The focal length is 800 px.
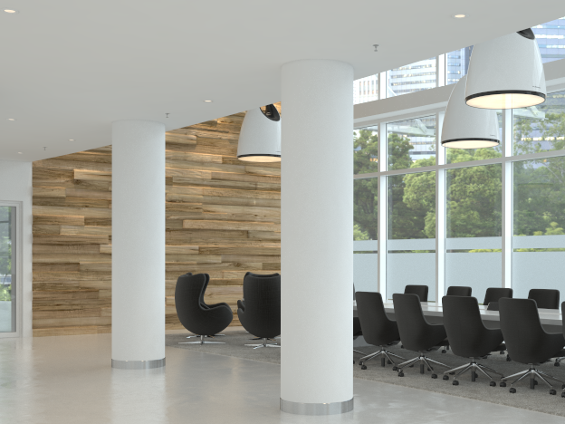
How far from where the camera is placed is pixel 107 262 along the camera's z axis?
15283mm

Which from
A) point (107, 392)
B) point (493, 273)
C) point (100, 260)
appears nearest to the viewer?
point (107, 392)

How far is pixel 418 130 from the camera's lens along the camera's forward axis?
1597cm

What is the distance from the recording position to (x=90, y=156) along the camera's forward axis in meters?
15.2

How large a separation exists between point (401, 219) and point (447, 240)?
1.30 meters

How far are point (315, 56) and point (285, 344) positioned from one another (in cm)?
253

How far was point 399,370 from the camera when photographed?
9.07 m

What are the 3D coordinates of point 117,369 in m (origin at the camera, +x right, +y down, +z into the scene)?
(-2.05, 1.96, 10.05)

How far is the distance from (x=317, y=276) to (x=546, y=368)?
4286 millimetres

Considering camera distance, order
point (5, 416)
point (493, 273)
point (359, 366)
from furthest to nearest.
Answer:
point (493, 273), point (359, 366), point (5, 416)

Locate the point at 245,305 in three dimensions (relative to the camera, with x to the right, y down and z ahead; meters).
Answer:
(-0.56, 1.43, 12.26)

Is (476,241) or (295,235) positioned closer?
(295,235)

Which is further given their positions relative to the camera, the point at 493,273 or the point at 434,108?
the point at 434,108

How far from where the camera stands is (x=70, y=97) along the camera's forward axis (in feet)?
29.3

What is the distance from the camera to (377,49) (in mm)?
6731

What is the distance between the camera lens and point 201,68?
7.51 metres

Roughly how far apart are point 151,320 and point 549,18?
626cm

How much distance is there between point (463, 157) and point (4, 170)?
8.25 meters

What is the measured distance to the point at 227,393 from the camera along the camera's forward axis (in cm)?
810

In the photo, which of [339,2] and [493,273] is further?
[493,273]

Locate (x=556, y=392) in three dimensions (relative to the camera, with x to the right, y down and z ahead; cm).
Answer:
(273, 180, 774)

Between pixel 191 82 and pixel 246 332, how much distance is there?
25.0ft

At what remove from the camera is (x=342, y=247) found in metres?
7.06
